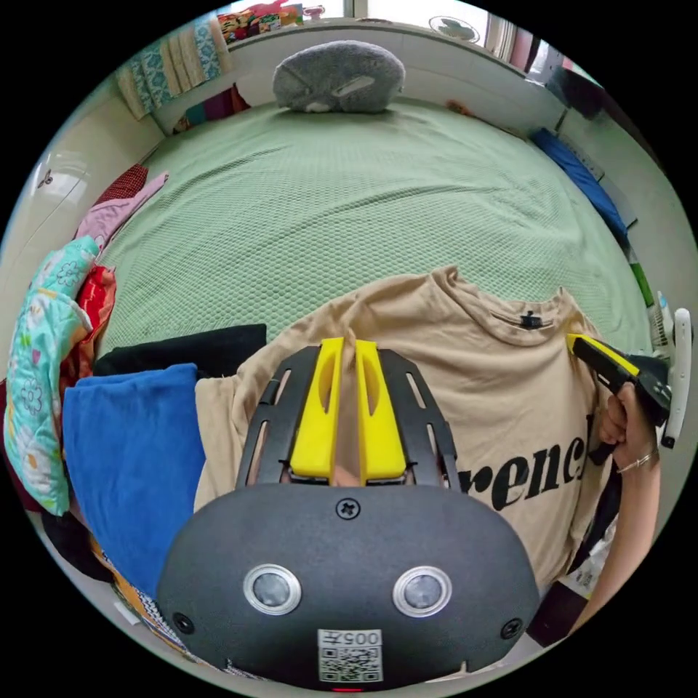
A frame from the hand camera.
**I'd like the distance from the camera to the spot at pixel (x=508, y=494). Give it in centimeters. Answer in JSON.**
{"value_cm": 15.4}

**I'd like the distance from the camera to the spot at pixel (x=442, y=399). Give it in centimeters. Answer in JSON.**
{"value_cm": 17.8}

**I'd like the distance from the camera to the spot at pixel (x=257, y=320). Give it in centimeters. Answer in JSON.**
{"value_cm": 19.1}

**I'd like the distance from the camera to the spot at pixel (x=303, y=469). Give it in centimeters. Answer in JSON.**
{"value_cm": 6.1}

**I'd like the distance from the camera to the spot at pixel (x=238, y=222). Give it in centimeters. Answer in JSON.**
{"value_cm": 22.7}

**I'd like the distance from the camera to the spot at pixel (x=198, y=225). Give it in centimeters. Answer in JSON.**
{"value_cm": 24.0}

